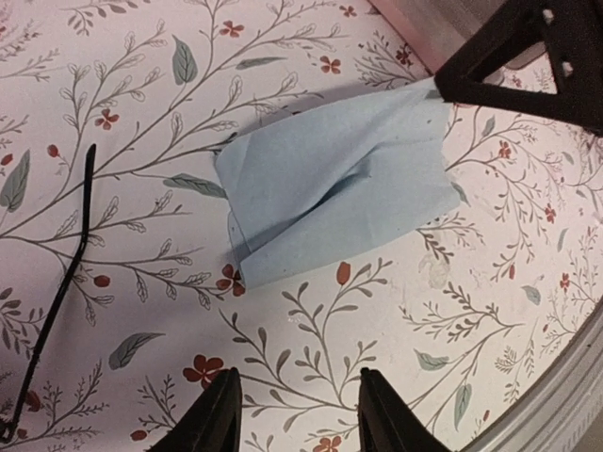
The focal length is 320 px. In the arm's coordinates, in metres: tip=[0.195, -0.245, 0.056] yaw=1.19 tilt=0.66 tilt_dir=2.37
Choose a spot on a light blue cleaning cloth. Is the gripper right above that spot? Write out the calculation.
Light blue cleaning cloth: pixel (340, 178)
Going straight down, the gripper lands at: (269, 348)
Gap right in the picture ≈ 0.030 m
Gap up in the picture ≈ 0.080 m
Picture right, in the arm's axes = (cos(yaw), sin(yaw)) = (cos(1.19), sin(1.19)) = (0.372, 0.928)
Picture up, in the arm's axes = (-sin(yaw), cos(yaw)) = (-0.928, 0.372)
Move = gap right · picture right + gap up · picture up = 0.030 · (0.372, 0.928) + 0.080 · (-0.928, 0.372) = (-0.063, 0.058) m
Target = tip + move = (0.195, -0.245) + (-0.063, 0.058) = (0.132, -0.187) m
Distance to move = √((-0.063)² + 0.058²) = 0.086 m
Lined up (within 0.02 m)? 0.086 ≥ 0.02, so no
